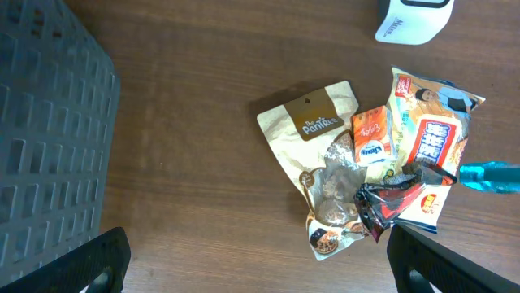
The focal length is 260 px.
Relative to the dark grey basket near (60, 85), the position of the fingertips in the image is lower.
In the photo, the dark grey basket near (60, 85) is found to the left of the gripper.
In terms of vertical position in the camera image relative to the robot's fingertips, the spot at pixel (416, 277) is further down.
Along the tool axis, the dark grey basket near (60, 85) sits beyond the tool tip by 18.4 cm.
